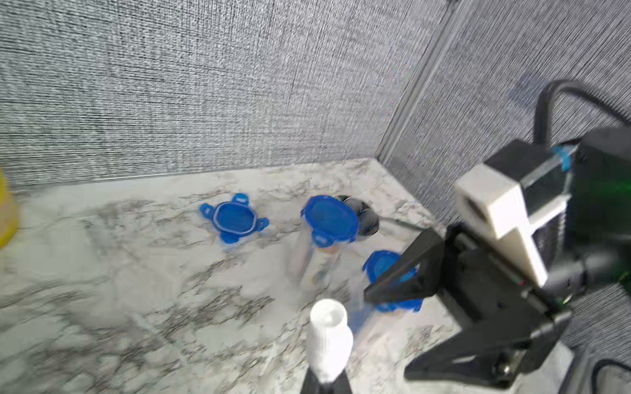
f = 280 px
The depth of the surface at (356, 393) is 37.6 centimetres.
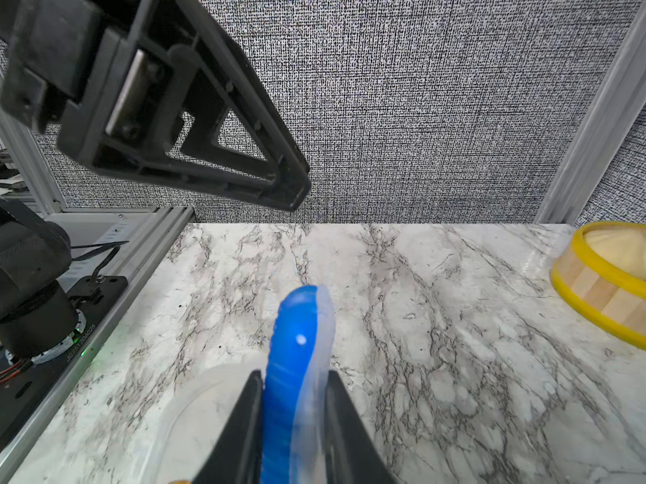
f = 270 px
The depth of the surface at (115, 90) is 7.6 centimetres.
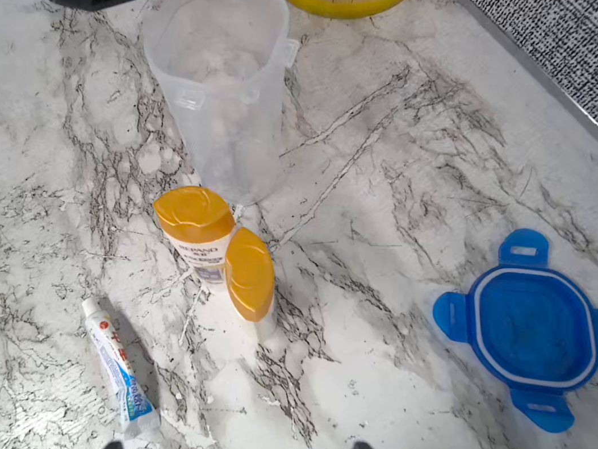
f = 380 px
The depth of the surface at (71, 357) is 27.0 centimetres.
